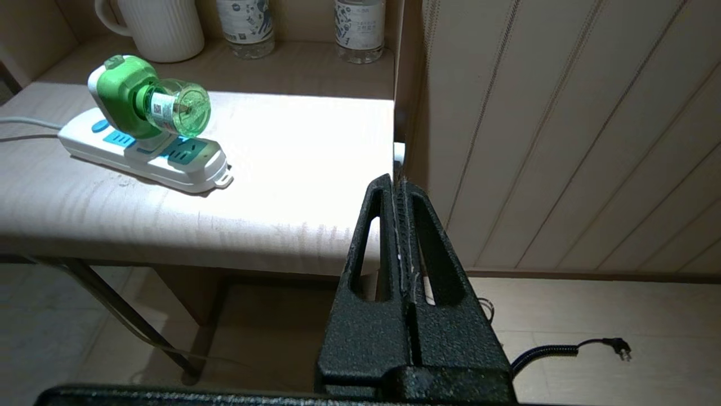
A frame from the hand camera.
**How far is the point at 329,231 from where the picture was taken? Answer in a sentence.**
The point at 329,231 sits 11.2 inches from the camera.

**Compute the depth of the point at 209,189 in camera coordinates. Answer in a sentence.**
The distance between the lens and the point at 209,189 is 12.2 inches.

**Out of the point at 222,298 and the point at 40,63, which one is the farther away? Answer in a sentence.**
In this photo, of the point at 222,298 and the point at 40,63, the more distant one is the point at 222,298.

